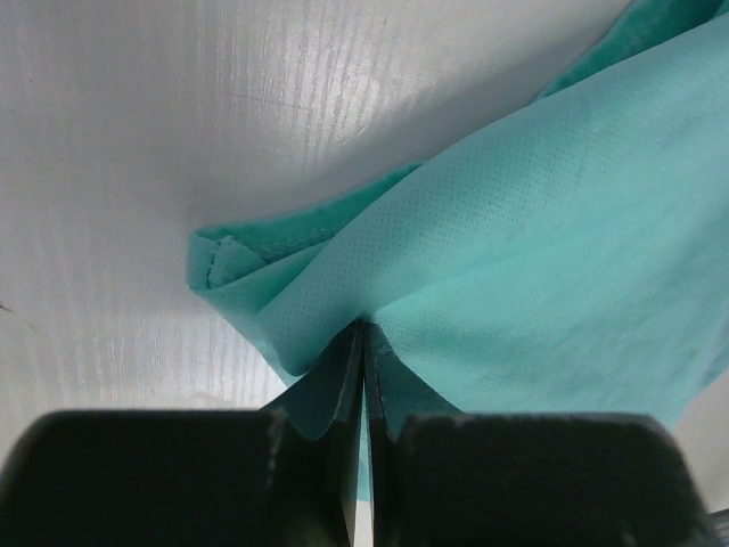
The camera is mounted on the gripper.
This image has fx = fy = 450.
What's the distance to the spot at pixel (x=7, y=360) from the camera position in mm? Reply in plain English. The depth at the spot at pixel (x=7, y=360) is 128 mm.
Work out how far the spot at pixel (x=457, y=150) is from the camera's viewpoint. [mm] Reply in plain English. The spot at pixel (x=457, y=150) appears at a camera distance of 126 mm.
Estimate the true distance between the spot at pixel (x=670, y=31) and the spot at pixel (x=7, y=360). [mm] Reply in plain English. distance from the spot at pixel (x=670, y=31) to the spot at pixel (x=7, y=360) is roughly 222 mm
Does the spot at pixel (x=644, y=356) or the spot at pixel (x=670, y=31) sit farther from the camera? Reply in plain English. Given the spot at pixel (x=644, y=356) and the spot at pixel (x=670, y=31), the farther one from the lens is the spot at pixel (x=644, y=356).
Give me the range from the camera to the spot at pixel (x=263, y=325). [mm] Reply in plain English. The z-distance from the camera to the spot at pixel (x=263, y=325) is 123 mm.
